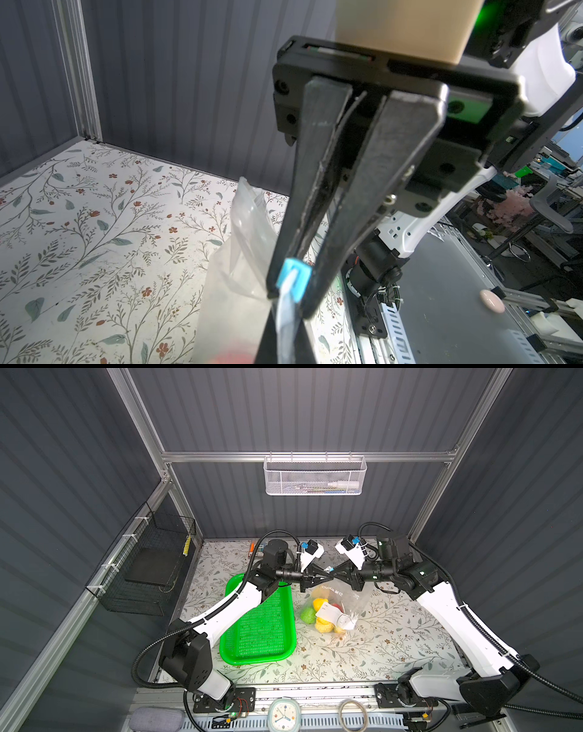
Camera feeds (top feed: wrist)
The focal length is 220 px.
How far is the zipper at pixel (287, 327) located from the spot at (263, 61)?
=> 576 millimetres
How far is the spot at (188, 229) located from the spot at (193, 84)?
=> 349 millimetres
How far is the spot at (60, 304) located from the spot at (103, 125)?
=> 498 millimetres
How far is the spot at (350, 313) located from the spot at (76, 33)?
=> 843 millimetres
